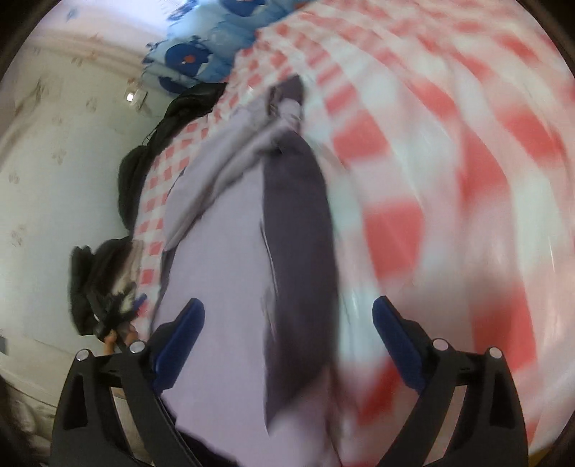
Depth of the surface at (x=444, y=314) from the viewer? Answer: Estimated at 4.4 inches.
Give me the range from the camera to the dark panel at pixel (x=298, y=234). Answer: Close to 8.7 inches.
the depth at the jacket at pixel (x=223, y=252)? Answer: Looks like 12.6 inches.
